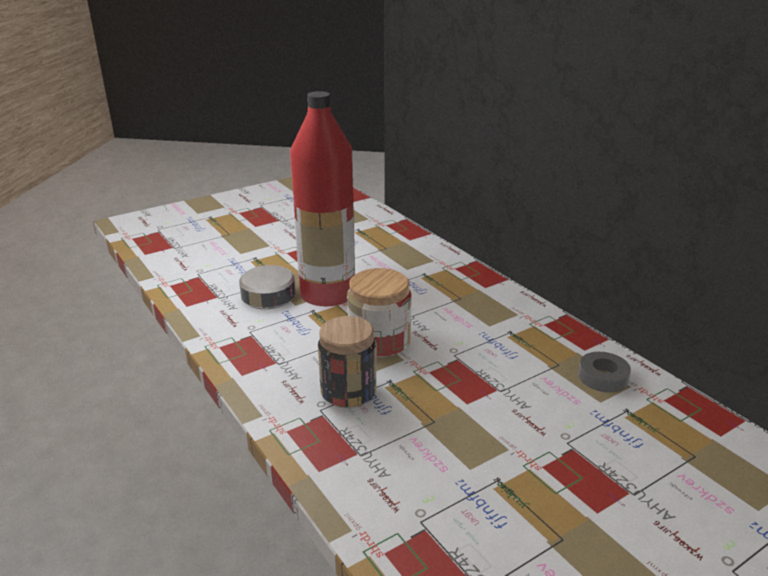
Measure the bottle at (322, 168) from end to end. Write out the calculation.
Actual size ≈ 31.7 cm
Edge pixels: (317, 91), (331, 306)
Apparent size = √((331 − 317)² + (306 − 91)²) = 215 px
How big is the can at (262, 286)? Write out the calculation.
Actual size ≈ 8.1 cm
Edge pixels: (240, 289), (294, 284)
Apparent size = √((294 − 240)² + (289 − 284)²) = 54 px
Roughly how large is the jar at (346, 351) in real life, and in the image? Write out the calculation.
Actual size ≈ 11.1 cm
Edge pixels: (345, 316), (349, 407)
Apparent size = √((349 − 345)² + (407 − 316)²) = 91 px
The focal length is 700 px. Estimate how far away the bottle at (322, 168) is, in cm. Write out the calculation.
Depth = focal length × actual size ÷ apparent size = 700 × 31.7 ÷ 215 = 103.2 cm
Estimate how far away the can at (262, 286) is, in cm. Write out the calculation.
Depth = focal length × actual size ÷ apparent size = 700 × 8.1 ÷ 54 = 105.0 cm
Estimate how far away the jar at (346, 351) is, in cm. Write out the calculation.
Depth = focal length × actual size ÷ apparent size = 700 × 11.1 ÷ 91 = 85.4 cm
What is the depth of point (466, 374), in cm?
91.9
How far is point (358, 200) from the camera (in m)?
1.429
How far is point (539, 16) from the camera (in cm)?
115.6
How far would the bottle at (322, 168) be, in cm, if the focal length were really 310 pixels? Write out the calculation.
Depth = focal length × actual size ÷ apparent size = 310 × 31.7 ÷ 215 = 45.7 cm
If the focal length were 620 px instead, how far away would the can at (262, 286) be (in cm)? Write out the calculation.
Depth = focal length × actual size ÷ apparent size = 620 × 8.1 ÷ 54 = 93.0 cm
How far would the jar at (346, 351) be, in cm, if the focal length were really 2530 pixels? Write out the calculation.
Depth = focal length × actual size ÷ apparent size = 2530 × 11.1 ÷ 91 = 308.6 cm
